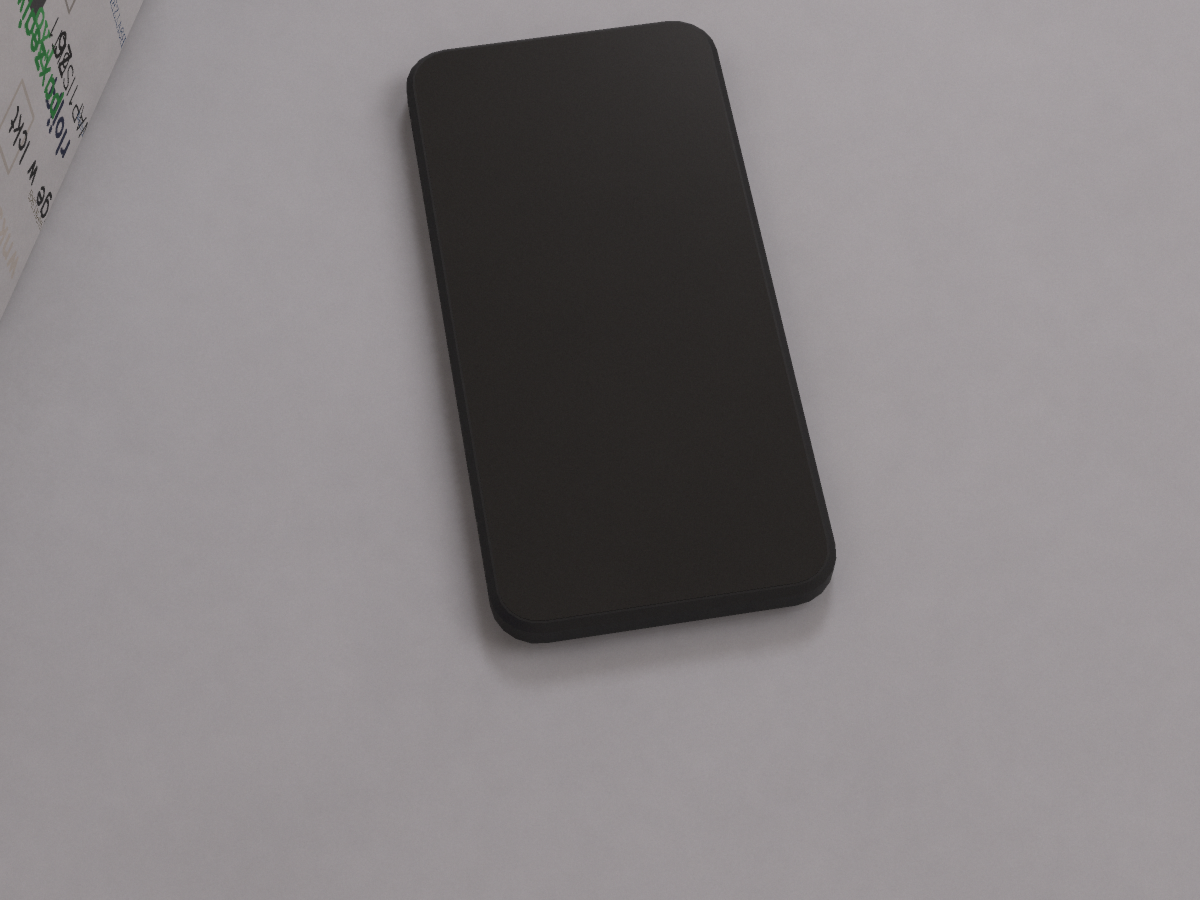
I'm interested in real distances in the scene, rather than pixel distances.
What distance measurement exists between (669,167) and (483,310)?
55 mm

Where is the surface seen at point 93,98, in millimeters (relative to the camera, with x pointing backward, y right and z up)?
(-575, -115, 80)

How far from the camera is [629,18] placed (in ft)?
1.944

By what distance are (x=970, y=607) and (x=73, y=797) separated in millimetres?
185

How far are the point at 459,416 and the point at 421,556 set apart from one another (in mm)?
32

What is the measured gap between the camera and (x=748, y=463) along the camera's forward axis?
0.526m

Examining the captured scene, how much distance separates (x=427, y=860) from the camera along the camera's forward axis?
492 millimetres

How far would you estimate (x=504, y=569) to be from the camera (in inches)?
20.23

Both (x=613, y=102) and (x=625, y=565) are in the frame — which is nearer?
(x=625, y=565)

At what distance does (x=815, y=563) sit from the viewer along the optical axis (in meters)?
0.515

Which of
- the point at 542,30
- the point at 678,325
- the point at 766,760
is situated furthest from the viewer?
the point at 542,30

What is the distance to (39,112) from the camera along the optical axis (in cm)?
54.4

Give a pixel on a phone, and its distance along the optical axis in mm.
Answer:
[614, 335], 541 mm

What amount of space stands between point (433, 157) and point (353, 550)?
9.5cm

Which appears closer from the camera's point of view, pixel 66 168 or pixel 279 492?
pixel 279 492

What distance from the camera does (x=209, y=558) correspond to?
1.718 feet

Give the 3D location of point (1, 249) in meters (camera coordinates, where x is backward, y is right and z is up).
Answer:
(-0.541, -0.128, 0.043)

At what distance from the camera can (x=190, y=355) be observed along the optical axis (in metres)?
0.547
